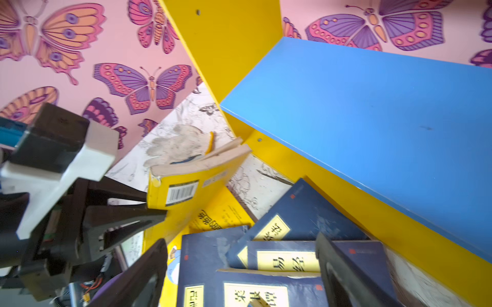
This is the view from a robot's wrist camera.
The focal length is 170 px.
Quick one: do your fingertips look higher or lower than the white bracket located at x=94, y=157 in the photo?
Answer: The fingertips are lower in the photo.
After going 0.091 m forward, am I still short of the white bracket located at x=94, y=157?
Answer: No
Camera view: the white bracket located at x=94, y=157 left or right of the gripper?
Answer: Horizontally, the white bracket located at x=94, y=157 is offset from the gripper to the left.
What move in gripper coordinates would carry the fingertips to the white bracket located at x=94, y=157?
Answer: The TCP reaches the white bracket located at x=94, y=157 after a tool-frame translation of 0.103 m to the left, 0.030 m up and 0.041 m forward.
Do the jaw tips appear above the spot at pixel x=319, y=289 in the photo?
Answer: Yes.
